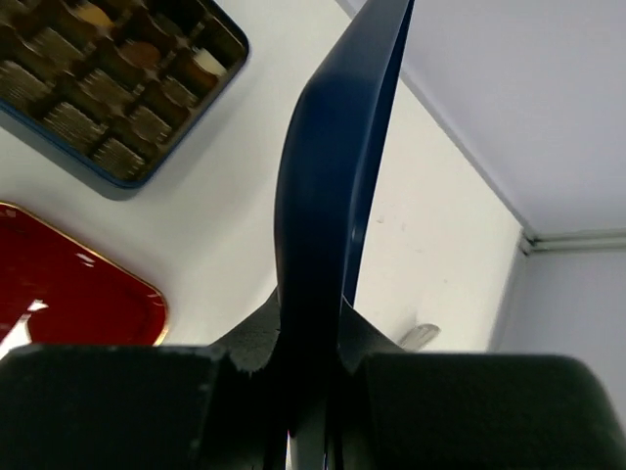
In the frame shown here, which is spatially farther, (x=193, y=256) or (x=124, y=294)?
(x=193, y=256)

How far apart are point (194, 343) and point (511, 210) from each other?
60.1 centimetres

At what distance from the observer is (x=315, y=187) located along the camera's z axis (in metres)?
0.064

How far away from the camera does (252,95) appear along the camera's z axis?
40.8cm

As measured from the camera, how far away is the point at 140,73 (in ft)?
1.003

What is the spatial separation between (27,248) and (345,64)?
311 mm

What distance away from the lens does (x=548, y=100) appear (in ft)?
1.675

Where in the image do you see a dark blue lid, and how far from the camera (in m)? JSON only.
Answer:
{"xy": [328, 196], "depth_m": 0.064}

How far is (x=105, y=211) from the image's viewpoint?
0.320 m

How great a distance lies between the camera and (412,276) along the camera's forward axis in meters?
0.523

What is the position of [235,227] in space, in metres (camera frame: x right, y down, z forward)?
(-0.079, -0.007, 0.385)

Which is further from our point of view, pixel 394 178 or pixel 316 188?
pixel 394 178

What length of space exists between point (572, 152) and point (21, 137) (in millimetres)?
665

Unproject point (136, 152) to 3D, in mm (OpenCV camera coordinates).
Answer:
(-154, -71, 328)

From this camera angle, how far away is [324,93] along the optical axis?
2.72 inches

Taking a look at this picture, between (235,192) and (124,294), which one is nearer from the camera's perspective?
(124,294)

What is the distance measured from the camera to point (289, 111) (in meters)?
0.433
